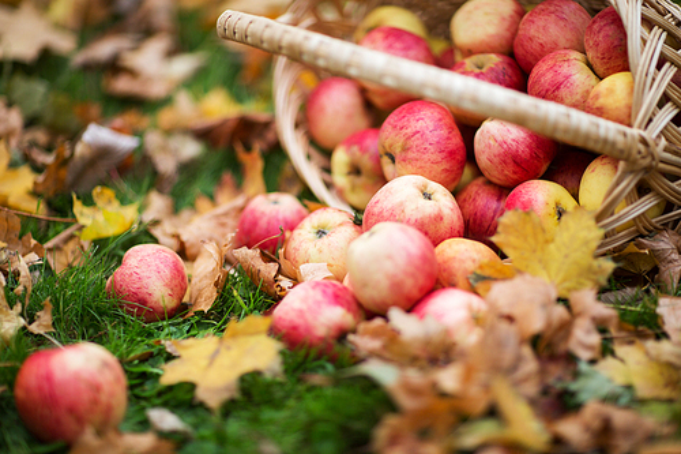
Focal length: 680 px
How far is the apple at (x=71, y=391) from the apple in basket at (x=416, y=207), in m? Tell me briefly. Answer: Looks like 0.271 m.
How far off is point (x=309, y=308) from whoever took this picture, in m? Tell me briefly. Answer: About 0.468 m from the camera.
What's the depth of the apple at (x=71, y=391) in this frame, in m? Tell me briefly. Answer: Around 0.405 m.
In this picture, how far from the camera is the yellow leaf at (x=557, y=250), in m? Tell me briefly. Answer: Estimated at 0.458 m.
